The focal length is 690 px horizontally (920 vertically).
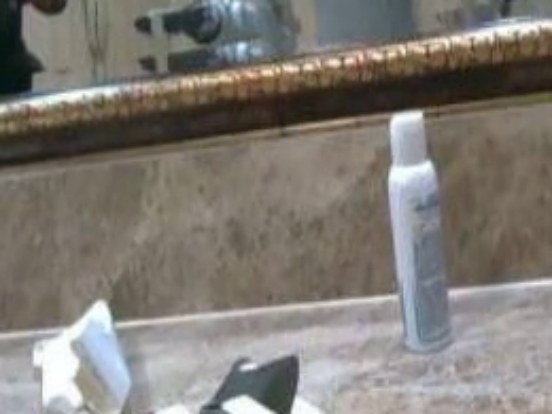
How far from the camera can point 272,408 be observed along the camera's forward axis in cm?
18.2

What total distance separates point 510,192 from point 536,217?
2.9 cm

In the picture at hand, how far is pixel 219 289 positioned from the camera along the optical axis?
70.5 cm

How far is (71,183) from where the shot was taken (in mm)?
739

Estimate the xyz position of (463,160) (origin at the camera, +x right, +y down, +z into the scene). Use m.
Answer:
(0.170, -0.031, 0.609)

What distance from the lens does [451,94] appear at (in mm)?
603

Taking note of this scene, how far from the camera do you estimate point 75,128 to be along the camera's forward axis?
0.72 meters

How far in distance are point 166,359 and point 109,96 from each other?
7.63 inches

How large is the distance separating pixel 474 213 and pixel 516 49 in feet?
0.39

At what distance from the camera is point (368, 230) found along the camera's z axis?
0.65m

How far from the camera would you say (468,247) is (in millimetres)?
619

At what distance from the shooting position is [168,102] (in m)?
0.68

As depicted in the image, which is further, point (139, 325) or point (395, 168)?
point (139, 325)

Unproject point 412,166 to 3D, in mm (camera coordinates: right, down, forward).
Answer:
(103, -23, 514)

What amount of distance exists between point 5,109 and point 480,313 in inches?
18.70

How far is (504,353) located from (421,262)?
8.1 centimetres

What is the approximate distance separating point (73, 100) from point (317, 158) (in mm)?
233

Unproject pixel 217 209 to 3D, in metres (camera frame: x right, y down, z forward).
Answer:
(-0.052, 0.001, 0.693)

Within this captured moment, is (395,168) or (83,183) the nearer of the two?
(395,168)

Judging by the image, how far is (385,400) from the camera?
0.49m
